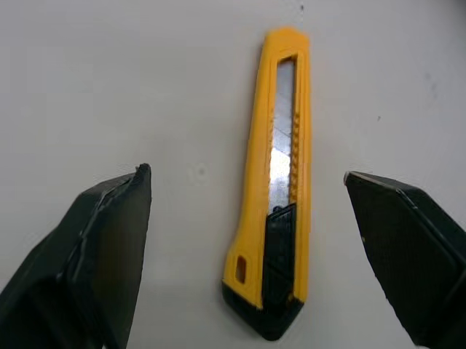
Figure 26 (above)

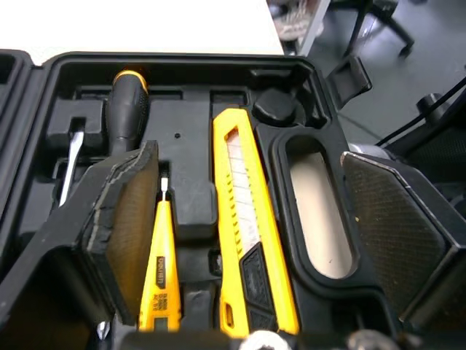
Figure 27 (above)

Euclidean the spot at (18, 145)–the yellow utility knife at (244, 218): 13.3 cm
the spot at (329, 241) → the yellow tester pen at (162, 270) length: 9.4 cm
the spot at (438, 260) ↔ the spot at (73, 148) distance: 17.4 cm
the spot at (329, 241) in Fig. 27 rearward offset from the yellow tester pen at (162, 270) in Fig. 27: 2.7 cm
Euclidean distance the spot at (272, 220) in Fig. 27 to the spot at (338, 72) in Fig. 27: 12.4 cm
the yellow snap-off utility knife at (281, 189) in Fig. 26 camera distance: 12.4 cm
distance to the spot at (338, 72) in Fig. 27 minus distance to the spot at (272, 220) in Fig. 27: 5.6 cm
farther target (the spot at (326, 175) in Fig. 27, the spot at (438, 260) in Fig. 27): The spot at (326, 175) in Fig. 27
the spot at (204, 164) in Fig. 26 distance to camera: 12.8 cm
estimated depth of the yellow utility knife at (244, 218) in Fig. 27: 15.2 cm
